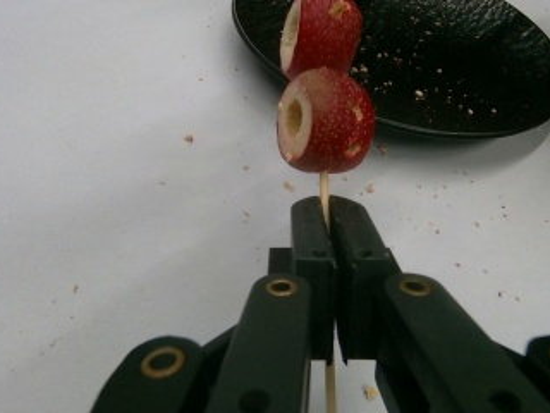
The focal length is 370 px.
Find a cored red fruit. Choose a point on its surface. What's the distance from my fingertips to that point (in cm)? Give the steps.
Where the fingertips would meet: pixel (319, 228), depth: about 11.2 cm
Cored red fruit: pixel (327, 123), depth: about 8.2 cm
Forward = object depth - fingertip depth = 8.2 - 11.2 = -3.0 cm
Right of the fingertips: about -0.1 cm
Down from the fingertips: about -2.5 cm
Total distance = sqrt(forward^2 + right^2 + down^2) = sqrt((-3.0)^2 + (-0.1)^2 + (-2.5)^2) = 3.9 cm
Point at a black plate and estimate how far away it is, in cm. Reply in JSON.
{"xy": [458, 69], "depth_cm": 23.3}
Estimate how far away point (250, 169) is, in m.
0.17
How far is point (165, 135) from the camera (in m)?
0.18
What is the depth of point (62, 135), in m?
0.17
